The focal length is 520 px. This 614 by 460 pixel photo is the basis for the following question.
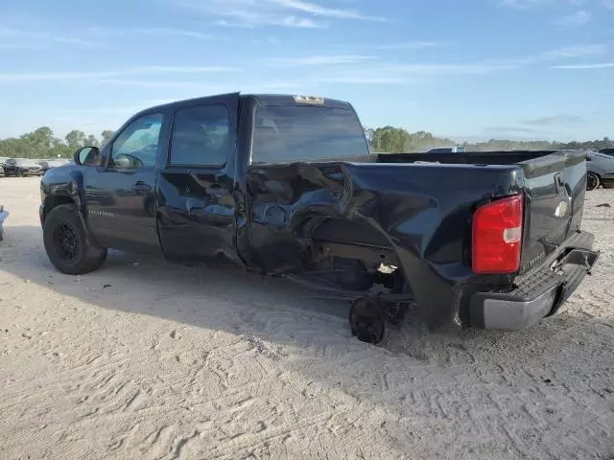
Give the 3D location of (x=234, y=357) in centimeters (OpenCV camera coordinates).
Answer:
(-54, 95, 384)

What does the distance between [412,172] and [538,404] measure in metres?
1.62

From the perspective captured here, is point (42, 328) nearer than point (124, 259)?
Yes

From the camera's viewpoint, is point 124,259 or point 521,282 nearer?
point 521,282

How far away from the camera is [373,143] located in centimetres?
754

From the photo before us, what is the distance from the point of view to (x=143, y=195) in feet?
17.1

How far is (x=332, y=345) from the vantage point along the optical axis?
4.02 meters

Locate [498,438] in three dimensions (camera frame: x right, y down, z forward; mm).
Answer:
(1031, 1124, 2777)

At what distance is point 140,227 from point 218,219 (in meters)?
1.15

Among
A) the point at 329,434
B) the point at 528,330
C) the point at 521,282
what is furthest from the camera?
the point at 528,330

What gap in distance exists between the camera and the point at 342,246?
13.2 feet

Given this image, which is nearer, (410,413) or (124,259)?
(410,413)

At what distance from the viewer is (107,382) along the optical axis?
11.4 ft

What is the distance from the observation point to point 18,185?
920 inches

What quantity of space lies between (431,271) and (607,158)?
750 inches

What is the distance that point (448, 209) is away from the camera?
326 centimetres

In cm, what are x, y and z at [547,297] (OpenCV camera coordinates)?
(160, 45, 342)

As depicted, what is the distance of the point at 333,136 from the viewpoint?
5.41 m

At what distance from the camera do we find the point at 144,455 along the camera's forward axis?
269 cm

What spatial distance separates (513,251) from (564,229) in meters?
1.17

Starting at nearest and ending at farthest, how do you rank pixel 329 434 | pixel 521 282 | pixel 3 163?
1. pixel 329 434
2. pixel 521 282
3. pixel 3 163

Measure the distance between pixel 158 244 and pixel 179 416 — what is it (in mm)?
2449

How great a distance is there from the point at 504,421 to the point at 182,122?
149 inches
